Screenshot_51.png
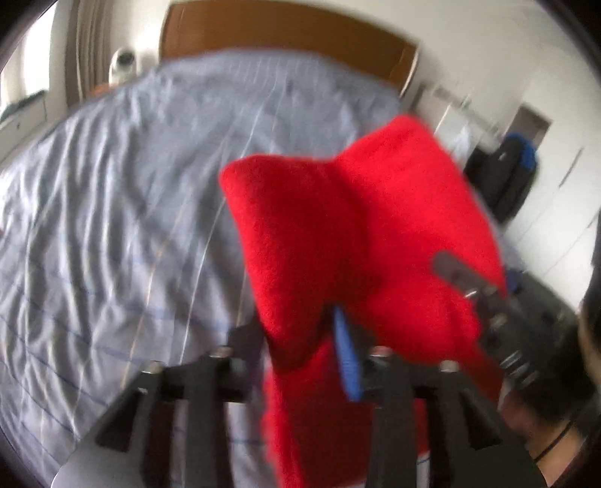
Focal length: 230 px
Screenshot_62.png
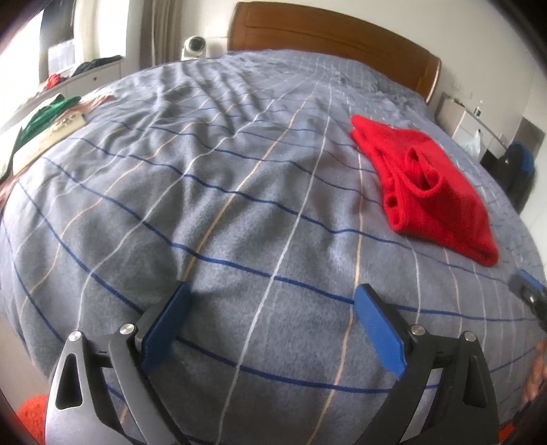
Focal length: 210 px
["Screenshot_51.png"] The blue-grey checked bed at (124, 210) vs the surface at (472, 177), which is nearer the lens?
The blue-grey checked bed at (124, 210).
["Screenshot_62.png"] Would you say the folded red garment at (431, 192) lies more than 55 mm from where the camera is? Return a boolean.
True
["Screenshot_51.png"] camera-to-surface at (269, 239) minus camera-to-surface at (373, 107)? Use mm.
Around -774 mm.
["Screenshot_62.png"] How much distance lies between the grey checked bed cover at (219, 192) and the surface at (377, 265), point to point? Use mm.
Around 111 mm.
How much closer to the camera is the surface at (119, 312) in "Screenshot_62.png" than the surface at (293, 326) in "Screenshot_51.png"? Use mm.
36 mm.
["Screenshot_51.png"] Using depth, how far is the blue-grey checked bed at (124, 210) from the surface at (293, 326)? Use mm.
Around 260 mm.
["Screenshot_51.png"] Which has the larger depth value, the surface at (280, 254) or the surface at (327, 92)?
The surface at (327, 92).
